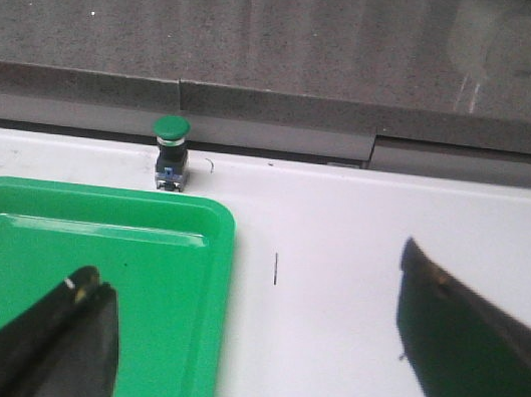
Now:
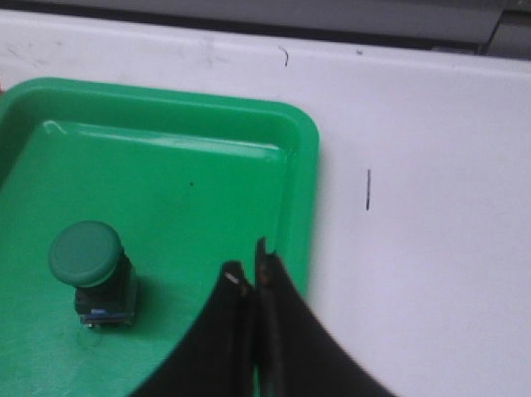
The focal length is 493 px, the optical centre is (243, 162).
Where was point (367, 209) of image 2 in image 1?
[275, 284]
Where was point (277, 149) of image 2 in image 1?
[200, 236]
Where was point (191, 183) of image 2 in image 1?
[125, 265]
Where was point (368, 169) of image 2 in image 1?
[276, 253]
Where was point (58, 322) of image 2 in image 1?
out of view
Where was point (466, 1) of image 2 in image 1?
[346, 128]
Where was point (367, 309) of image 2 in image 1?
[271, 364]
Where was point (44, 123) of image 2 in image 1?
out of view
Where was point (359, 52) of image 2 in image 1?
[270, 164]
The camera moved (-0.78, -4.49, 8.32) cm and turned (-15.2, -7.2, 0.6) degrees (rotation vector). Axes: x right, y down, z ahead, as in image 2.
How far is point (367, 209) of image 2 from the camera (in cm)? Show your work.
In image 1: (275, 284)
Lens distortion: small
Without the rotation = (275, 284) rotated by (15.2, 7.2, -0.6) degrees = (337, 151)
Disparity in y = 151 - 209 = -58 px
Pixels from centre = 151 - 162 = -11 px
Depth = (focal length * move down - pixels from centre * move ahead) / disparity = (493 * (-4.49) - (-11) * 8.32) / (-58) = (-2213.57 - (-91.52)) / (-58) = -2122.05 / (-58) = 36.6 cm
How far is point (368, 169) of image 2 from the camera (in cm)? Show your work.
In image 1: (276, 253)
Lens distortion: small
Without the rotation = (276, 253) rotated by (15.2, 7.2, -0.6) degrees = (339, 121)
Disparity in y = 121 - 169 = -48 px
Pixels from centre = 121 - 162 = -41 px
Depth = (focal length * move down - pixels from centre * move ahead) / disparity = (493 * (-4.49) - (-41) * 8.32) / (-48) = (-2213.57 - (-341.12)) / (-48) = -1872.45 / (-48) = 39.0 cm
